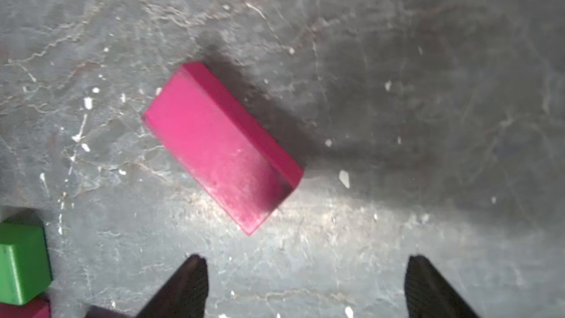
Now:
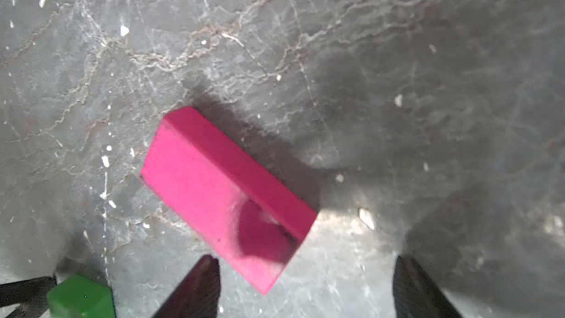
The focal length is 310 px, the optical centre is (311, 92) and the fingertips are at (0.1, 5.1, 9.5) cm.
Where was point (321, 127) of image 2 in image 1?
[320, 99]
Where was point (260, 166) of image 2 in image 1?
[259, 125]
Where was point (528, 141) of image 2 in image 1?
[474, 129]
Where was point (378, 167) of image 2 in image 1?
[362, 137]
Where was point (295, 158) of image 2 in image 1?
[292, 122]
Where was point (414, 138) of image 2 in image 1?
[394, 116]
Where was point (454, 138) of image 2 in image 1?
[423, 120]
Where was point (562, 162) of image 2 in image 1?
[493, 147]
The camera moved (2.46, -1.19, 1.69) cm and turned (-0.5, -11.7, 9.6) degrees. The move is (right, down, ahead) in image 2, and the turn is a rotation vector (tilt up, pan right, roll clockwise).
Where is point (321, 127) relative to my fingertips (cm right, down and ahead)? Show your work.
Same point in image 1: (320, 99)
Lens distortion: small
With the camera's turn undone = (320, 99) rotated by (0.5, 11.7, -9.6) degrees = (385, 89)
Shift in x = 385 - 321 = 64 px
Pixels from centre = 385 - 311 = 74 px
Depth = (focal length · move right - pixels from centre · move ahead) / shift = (310 · 2.46 - 74 · 1.69) / 64 = (762.6 - 125.06) / 64 = 637.54 / 64 = 10.0 cm
Right of the camera = (x - centre x) · depth / focal length = (321 - 311) · 10.0 / 310 = 0.3 cm
Down from the camera = (y - centre y) · depth / focal length = (127 - 92) · 10.0 / 310 = 1.1 cm
From the fingertips = (right, down, depth) - fingertips = (0.3, 1.1, 10.0) - (0.1, 5.1, 9.5) = (0.2, -4.0, 0.5) cm
Between the fingers? no
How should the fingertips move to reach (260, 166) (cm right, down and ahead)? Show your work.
Same point in image 1: (259, 125)
Lens distortion: small
With the camera's turn undone = (259, 125) rotated by (0.5, 11.7, -9.6) degrees = (328, 125)
Shift in x = 328 - 260 = 68 px
Pixels from centre = 328 - 311 = 17 px
Depth = (focal length · move right - pixels from centre · move ahead) / shift = (310 · 2.46 - 17 · 1.69) / 68 = (762.6 - 28.73) / 68 = 733.87 / 68 = 10.8 cm
Right of the camera ≈ -1.7 cm
Down from the camera ≈ 2.4 cm
From the fingertips = (right, down, depth) - fingertips = (-1.7, 2.4, 10.8) - (0.1, 5.1, 9.5) = (-1.8, -2.7, 1.3) cm
Between the fingers? no
